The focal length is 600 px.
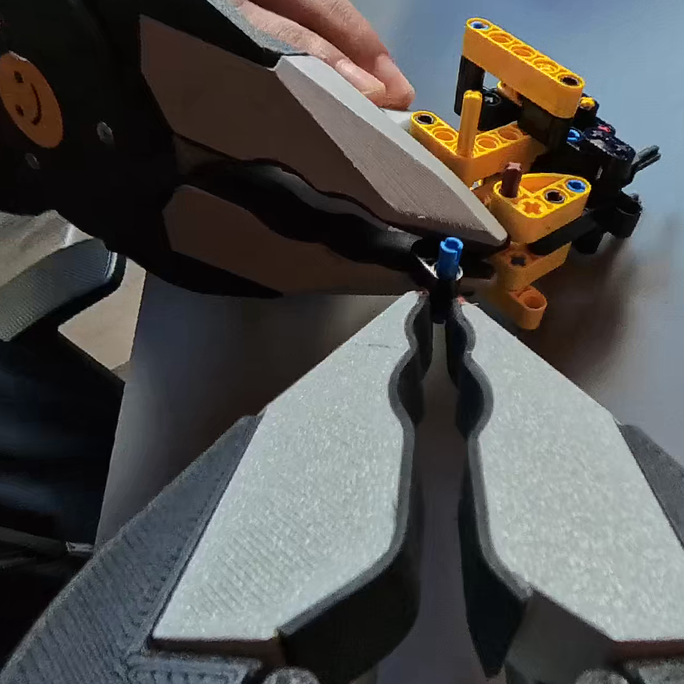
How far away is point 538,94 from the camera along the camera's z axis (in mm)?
149

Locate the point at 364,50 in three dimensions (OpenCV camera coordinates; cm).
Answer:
(0.8, -8.4, 17.7)

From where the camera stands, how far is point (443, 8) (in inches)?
11.18

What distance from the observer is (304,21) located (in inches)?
7.02

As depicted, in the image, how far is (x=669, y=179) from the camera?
167 mm

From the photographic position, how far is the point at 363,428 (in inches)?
3.72

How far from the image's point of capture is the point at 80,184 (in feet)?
0.656

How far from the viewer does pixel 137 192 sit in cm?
18.9

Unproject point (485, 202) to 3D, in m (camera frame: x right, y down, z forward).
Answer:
(0.038, -0.036, 0.152)

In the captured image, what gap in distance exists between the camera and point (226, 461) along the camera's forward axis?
92mm

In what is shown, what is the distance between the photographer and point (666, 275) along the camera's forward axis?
15.4cm
